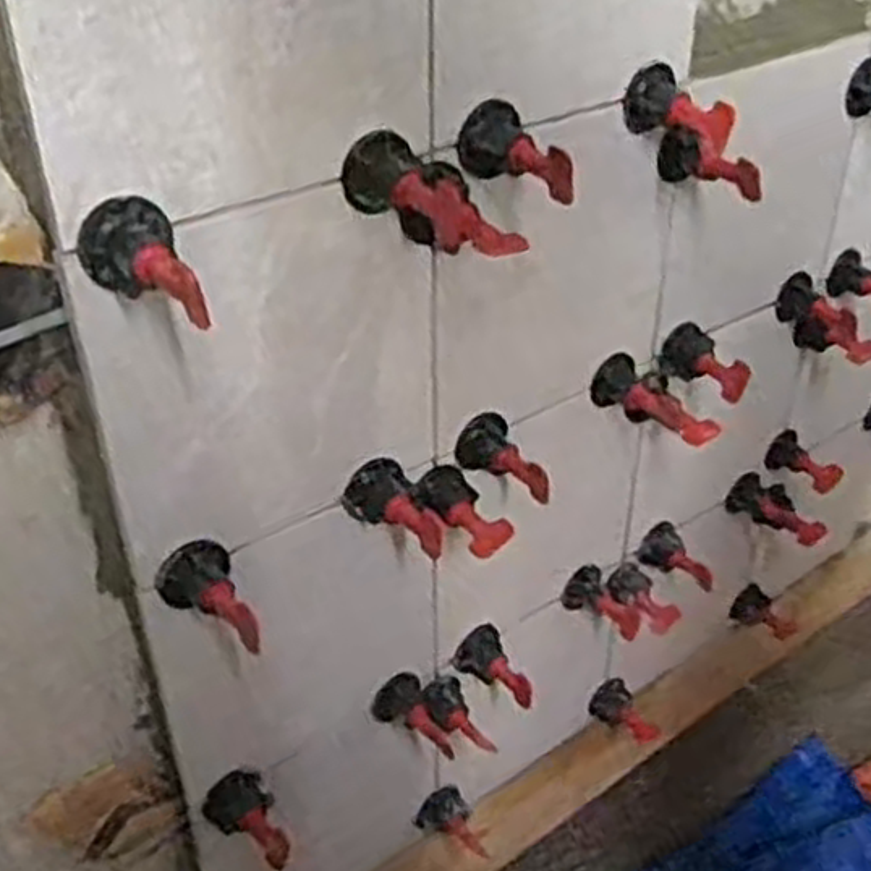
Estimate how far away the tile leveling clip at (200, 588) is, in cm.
46.2
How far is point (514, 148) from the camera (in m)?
0.44
